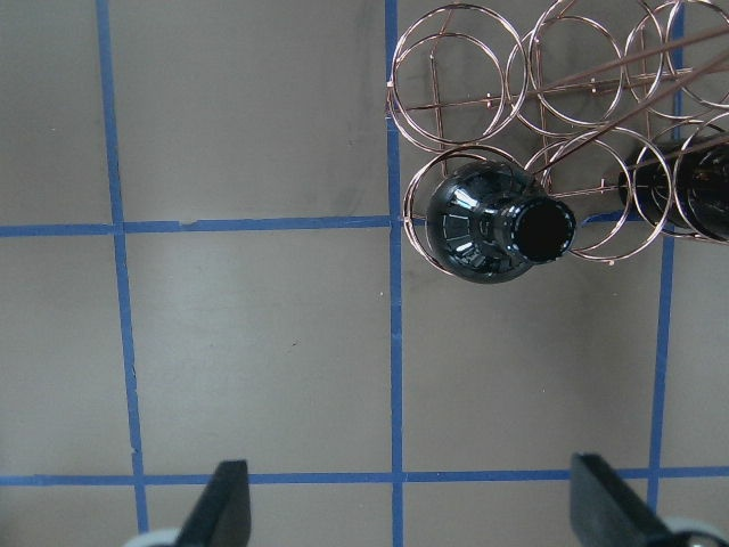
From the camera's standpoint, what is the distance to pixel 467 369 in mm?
477

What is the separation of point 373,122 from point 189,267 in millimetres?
206

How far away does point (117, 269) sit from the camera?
47.1cm

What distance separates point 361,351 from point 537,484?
20.8 centimetres

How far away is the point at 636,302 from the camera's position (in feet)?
1.527

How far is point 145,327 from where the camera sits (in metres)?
0.478

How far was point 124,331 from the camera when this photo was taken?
0.479 metres

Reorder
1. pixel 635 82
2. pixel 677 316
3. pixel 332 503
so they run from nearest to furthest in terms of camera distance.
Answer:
pixel 635 82
pixel 677 316
pixel 332 503

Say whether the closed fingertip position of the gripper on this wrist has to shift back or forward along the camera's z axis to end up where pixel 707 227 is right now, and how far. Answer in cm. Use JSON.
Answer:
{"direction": "forward", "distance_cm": 17.1}

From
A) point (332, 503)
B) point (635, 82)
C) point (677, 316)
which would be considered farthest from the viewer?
point (332, 503)

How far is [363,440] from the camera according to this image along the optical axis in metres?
0.488

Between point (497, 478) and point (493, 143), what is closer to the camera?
point (493, 143)

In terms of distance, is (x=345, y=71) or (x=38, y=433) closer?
(x=345, y=71)

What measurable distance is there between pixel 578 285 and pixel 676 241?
0.301ft

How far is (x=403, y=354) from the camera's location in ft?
1.563

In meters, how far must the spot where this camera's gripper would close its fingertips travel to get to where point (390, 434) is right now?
0.340

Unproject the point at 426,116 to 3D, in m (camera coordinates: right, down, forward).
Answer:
(0.047, -0.130, 0.448)

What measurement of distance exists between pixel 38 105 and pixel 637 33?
510mm

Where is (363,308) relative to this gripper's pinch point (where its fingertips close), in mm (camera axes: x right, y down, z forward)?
(-17, -26, 312)

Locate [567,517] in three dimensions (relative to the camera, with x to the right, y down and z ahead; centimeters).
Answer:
(18.5, 23.4, 49.5)

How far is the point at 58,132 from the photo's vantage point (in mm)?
455

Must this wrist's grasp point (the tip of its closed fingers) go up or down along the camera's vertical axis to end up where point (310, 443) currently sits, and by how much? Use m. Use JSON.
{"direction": "down", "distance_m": 0.102}

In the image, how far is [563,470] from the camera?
489mm

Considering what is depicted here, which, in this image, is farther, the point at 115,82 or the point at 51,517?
the point at 51,517

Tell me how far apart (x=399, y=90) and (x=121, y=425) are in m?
0.396

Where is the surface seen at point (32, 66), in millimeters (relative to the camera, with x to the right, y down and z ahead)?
(-290, -174, 448)

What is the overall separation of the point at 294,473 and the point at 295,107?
33.3cm
